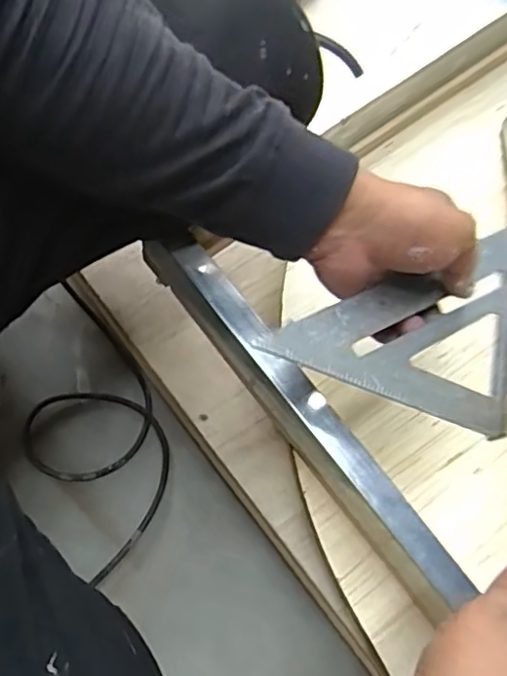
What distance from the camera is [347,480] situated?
43.6cm

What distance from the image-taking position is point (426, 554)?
412 mm

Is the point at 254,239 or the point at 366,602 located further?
the point at 366,602

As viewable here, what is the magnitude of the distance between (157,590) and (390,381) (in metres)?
0.360

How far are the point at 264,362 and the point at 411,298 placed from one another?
0.111 m

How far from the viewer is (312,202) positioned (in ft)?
1.182

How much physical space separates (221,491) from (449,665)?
0.378 m

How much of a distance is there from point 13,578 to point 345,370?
229mm

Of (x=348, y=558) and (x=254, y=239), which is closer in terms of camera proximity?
(x=254, y=239)

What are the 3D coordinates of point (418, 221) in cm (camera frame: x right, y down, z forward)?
(9.4, -6.3, 37.9)

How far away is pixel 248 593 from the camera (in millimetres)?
588

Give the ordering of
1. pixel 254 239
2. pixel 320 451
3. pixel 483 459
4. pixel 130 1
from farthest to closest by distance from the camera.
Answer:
pixel 483 459
pixel 320 451
pixel 254 239
pixel 130 1

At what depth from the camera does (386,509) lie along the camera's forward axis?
0.423 m

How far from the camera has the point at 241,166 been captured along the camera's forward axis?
35.2cm

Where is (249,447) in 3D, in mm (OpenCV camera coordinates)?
(-6, 107, 557)

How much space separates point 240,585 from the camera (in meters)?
0.593

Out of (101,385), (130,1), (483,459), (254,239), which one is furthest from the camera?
(101,385)

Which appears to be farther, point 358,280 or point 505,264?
point 505,264

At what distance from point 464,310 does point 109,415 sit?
1.258ft

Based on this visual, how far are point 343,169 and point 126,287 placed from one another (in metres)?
0.318

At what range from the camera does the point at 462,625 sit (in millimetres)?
278

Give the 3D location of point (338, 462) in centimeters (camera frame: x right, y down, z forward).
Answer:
(6.0, 9.4, 43.5)

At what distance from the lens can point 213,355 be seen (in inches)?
23.85
